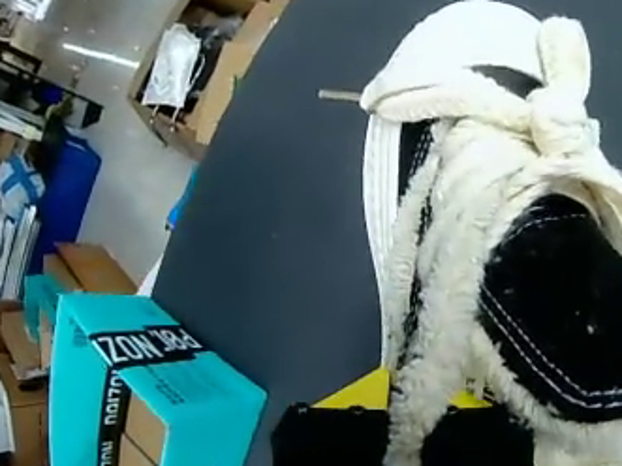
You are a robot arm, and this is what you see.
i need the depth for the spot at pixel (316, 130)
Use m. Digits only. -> 0.408
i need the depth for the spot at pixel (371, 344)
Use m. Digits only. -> 0.353
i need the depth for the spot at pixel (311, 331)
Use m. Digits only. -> 0.384
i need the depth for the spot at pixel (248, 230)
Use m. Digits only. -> 0.435
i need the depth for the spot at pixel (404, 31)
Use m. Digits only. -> 0.375
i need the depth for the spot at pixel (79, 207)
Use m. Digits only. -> 1.969
